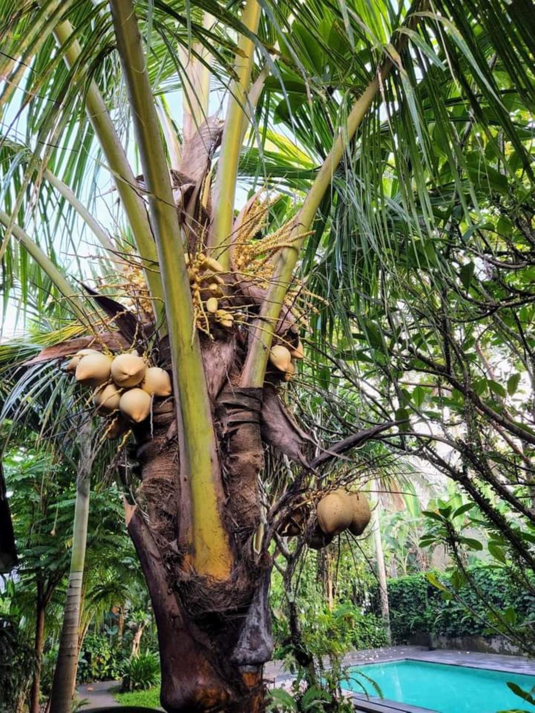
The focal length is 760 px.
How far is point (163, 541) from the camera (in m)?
3.24
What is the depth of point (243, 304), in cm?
351.8
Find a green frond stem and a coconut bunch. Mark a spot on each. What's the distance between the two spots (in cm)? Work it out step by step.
Green frond stem: pixel (304, 225), depth ≈ 351.1 cm
Coconut bunch: pixel (120, 385), depth ≈ 328.4 cm
Offset in the image plane ≈ 109.4 cm
Depth offset = 351.1 - 328.4 = 22.7 cm
Total distance = √(offset in the image plane² + depth offset²) = √(109.4² + 22.7²) = 111.7 cm
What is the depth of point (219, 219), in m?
3.55
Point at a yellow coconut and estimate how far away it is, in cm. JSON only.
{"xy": [334, 512], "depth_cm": 345.6}
